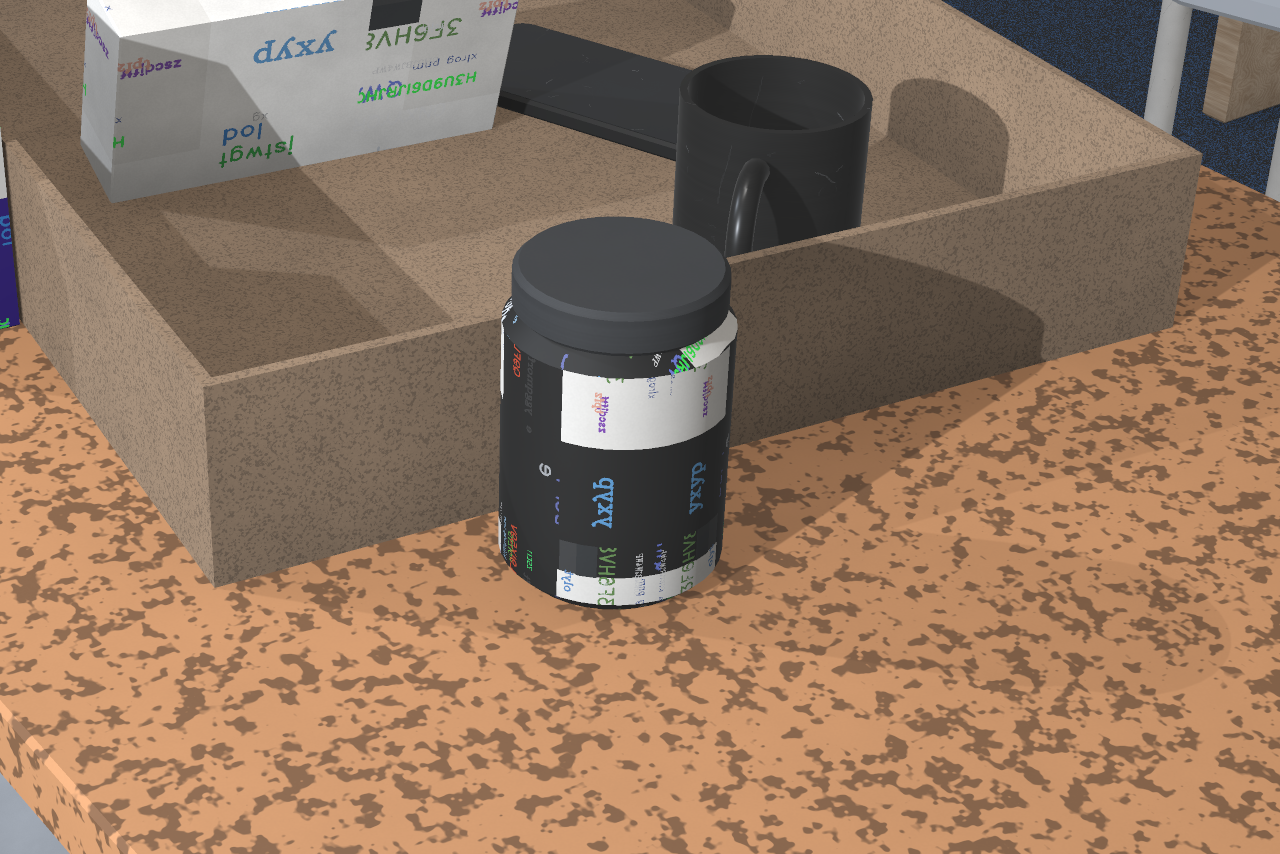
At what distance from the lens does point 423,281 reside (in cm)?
98.4

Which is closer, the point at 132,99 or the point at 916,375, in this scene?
the point at 916,375

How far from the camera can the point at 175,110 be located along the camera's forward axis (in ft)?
3.309

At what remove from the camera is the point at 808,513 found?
0.858 metres

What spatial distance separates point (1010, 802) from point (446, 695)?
0.173 m

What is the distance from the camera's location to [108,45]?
982mm

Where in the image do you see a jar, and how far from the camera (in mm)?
(615, 411), 759 mm

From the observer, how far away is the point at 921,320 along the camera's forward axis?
2.987 feet

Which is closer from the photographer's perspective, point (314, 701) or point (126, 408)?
point (314, 701)

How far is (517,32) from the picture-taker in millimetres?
1183

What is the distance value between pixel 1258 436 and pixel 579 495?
11.09 inches

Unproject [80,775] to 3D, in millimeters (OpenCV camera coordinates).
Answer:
(-162, 101, 723)

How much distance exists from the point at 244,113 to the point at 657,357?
1.108 feet

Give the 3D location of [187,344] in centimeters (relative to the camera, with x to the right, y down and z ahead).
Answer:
(-16.9, -3.1, 93.3)

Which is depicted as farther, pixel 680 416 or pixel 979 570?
pixel 979 570

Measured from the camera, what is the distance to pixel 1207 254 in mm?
1039

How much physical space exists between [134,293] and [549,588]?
167 millimetres

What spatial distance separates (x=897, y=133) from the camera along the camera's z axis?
111.1 cm
